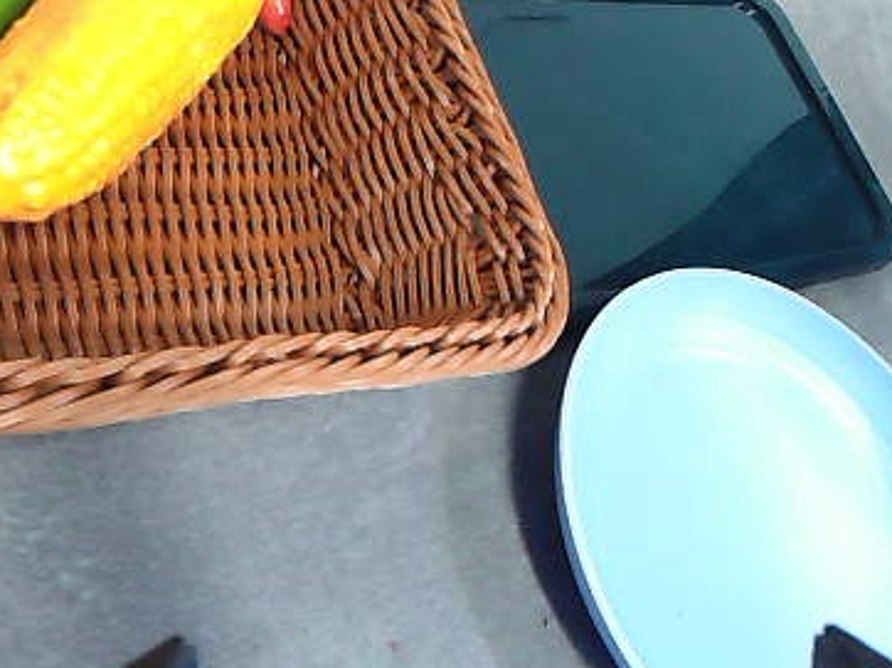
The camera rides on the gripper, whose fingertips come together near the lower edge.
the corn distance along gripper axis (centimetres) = 20.1
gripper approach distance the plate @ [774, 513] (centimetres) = 26.8
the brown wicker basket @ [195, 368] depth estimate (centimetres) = 25.2
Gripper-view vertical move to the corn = up
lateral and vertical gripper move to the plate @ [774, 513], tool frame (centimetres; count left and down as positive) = [-9.7, 11.6]
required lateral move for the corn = left
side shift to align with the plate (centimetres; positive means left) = -9.7
